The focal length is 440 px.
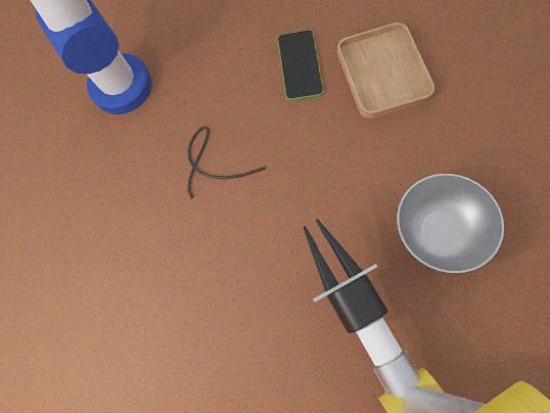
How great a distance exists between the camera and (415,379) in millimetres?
612

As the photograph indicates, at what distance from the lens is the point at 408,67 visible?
0.850m

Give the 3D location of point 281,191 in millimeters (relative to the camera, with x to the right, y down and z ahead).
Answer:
(12, -27, 807)

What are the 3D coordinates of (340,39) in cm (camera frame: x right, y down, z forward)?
(13.4, -34.1, 88.7)

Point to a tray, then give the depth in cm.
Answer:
(384, 71), 85.3 cm

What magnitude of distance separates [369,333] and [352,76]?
49.3 centimetres

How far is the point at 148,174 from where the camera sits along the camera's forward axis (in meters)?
0.845

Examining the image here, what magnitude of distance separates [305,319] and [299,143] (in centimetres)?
32.2

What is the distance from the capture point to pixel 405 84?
2.757 ft

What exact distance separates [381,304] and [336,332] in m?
0.120

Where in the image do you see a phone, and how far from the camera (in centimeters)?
(300,65), 87.0 centimeters

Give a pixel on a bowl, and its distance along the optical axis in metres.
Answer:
[450,223], 0.755 metres

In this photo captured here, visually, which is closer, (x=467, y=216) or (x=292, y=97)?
(x=467, y=216)

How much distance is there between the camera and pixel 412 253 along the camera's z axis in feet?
2.277

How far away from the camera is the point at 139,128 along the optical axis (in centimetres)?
87.7

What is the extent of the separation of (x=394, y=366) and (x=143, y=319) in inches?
16.65

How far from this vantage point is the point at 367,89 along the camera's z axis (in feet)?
2.774

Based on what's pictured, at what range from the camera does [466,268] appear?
690mm

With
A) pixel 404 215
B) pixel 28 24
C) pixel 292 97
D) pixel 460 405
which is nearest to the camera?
pixel 460 405

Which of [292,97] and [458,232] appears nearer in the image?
[458,232]
